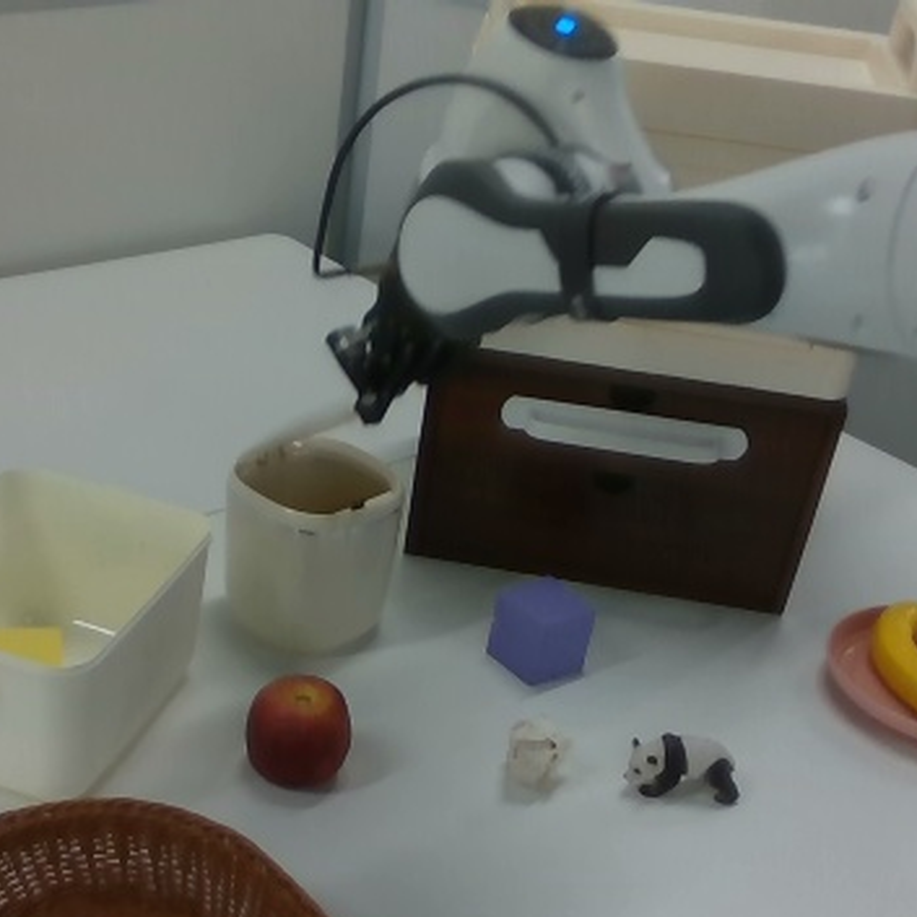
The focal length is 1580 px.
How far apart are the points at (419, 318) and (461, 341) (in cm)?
9.0
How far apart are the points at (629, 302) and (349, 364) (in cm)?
33.9
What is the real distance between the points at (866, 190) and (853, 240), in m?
0.02
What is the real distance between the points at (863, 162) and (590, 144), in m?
0.21
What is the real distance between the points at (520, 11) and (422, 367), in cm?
28.7
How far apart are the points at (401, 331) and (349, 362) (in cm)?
4.3
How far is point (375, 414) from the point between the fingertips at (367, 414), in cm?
1.7
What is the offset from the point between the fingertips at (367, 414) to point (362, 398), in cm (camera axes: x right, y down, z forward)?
-0.5, -0.9, -2.3
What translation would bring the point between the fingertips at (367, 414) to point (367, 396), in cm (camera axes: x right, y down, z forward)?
-0.1, -1.0, -3.0
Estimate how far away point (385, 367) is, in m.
1.16
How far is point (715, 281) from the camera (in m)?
0.78
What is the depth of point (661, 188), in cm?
94.0
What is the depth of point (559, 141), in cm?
95.2
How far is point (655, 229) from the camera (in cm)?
79.9
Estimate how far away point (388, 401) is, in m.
1.20
